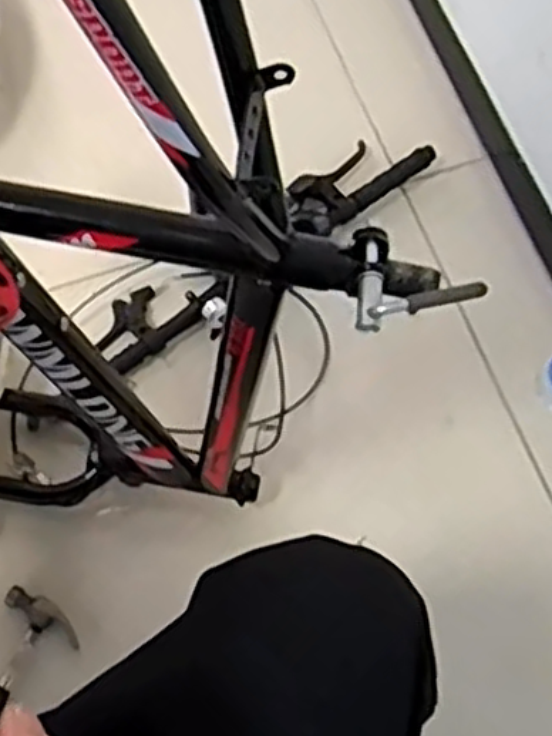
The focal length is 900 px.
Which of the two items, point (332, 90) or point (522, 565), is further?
point (332, 90)

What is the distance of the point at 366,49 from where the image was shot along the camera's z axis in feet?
4.133

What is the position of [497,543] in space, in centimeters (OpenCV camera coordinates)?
(25.1, 20.3, 106.1)

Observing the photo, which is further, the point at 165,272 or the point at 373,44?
the point at 373,44

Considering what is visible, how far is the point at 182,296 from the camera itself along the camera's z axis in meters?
1.075

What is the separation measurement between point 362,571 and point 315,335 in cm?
59.1

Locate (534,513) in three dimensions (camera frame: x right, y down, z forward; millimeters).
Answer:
(294, 169, 1073)

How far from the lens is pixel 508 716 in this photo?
98.4 cm

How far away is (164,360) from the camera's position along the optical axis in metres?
1.064

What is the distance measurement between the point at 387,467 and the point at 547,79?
1.516ft

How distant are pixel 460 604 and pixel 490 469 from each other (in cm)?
16.3

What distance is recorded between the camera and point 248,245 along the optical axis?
54.8 cm

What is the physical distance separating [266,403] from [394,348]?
18.1 centimetres

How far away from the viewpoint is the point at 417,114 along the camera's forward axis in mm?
1221

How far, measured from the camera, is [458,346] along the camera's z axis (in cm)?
111.0

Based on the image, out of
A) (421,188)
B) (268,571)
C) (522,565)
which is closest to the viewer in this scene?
(268,571)

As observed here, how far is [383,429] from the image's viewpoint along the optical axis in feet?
3.548

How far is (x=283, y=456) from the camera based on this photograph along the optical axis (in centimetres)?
102.5

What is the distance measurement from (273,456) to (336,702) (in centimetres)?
53.6

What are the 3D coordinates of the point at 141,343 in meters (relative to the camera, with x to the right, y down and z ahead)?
(-0.158, -0.027, 1.038)

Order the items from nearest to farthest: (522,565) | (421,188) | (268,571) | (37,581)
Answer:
(268,571)
(37,581)
(522,565)
(421,188)

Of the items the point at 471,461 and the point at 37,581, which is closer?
the point at 37,581

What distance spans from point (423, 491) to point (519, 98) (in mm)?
460
